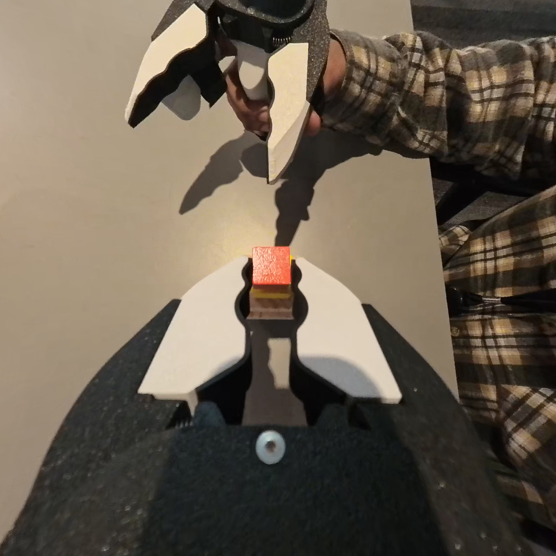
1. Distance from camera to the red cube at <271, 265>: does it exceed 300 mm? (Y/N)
N
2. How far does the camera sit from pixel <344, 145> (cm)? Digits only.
30.3
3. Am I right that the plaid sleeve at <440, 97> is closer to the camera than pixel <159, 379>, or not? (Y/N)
N
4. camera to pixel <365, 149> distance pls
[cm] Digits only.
30.3
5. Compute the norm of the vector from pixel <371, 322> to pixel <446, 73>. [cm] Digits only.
31.0
